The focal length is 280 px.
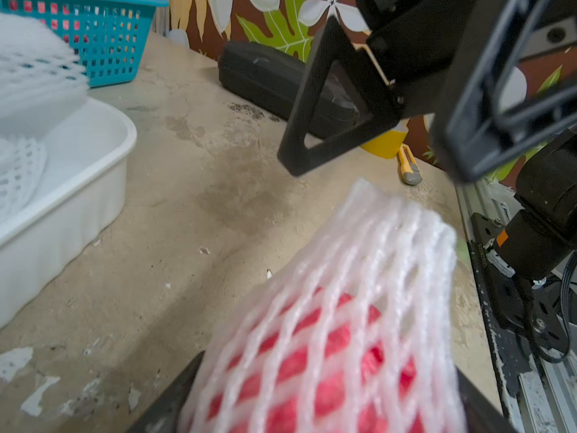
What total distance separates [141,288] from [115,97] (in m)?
0.284

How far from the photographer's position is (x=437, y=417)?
0.191 ft

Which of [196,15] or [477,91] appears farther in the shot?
[196,15]

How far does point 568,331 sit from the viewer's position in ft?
0.845

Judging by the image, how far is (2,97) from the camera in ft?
0.597

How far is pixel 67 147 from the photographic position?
240 millimetres

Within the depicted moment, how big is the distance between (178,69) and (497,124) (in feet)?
1.868

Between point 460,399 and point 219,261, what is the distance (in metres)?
0.190

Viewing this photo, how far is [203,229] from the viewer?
0.253 metres

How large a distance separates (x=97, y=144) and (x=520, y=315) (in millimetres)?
404

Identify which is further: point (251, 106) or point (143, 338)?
point (251, 106)

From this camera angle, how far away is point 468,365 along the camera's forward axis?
217 millimetres

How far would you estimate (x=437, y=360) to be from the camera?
0.063 meters

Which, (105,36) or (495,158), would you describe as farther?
(105,36)

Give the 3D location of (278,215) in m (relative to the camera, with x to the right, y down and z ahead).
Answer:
(-0.008, -0.002, 0.293)

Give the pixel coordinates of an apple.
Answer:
[311, 375]

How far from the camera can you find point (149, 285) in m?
0.203

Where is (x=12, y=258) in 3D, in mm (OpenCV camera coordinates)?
(-120, 17, 140)
